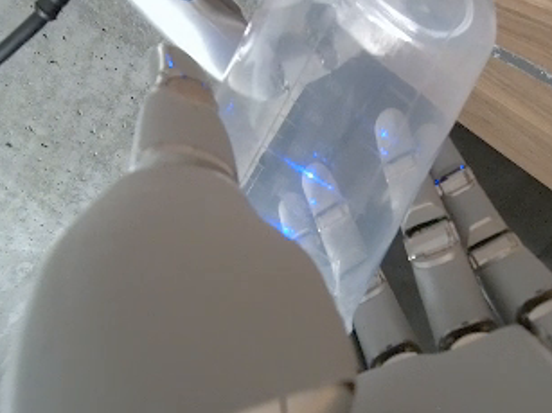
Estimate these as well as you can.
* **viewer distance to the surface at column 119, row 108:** 93.5 centimetres
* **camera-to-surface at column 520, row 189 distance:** 52.6 centimetres
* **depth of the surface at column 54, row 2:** 29.4 centimetres
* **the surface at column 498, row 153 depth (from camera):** 56.8 centimetres
